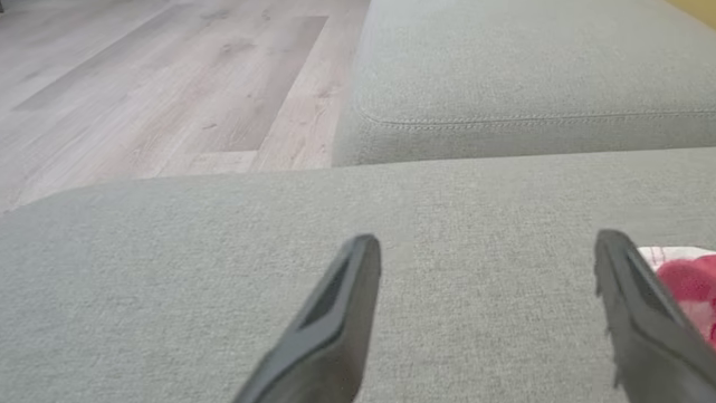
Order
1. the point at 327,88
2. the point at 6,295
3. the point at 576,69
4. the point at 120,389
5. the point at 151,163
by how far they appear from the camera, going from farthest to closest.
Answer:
the point at 327,88 → the point at 151,163 → the point at 576,69 → the point at 6,295 → the point at 120,389

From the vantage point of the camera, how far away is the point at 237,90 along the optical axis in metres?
1.646

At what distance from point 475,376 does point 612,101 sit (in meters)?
0.430

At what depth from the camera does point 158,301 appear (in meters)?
0.303

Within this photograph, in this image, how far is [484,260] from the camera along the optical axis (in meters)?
0.286

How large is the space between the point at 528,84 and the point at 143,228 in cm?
40.1

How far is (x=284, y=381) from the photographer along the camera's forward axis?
0.244 ft

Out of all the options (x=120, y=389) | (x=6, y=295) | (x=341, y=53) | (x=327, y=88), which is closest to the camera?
(x=120, y=389)

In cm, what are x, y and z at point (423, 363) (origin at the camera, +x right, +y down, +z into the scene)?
(2.8, 6.9, 23.3)

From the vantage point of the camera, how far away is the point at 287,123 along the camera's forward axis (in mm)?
1422

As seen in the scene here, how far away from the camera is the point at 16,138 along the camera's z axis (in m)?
1.493

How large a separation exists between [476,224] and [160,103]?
1450mm

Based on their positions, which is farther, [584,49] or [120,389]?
[584,49]

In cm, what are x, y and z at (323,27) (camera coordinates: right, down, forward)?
(-12.4, -67.1, 217.8)

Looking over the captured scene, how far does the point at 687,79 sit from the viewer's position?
1.807ft

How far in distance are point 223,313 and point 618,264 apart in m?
0.230

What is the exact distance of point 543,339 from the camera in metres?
0.230

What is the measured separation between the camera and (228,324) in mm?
279

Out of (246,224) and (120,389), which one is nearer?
(120,389)

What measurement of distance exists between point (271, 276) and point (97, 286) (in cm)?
9.5

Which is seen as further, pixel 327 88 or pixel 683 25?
pixel 327 88

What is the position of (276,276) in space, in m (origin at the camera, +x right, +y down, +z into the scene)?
(-0.041, 0.040, 0.305)

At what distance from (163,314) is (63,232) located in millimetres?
137
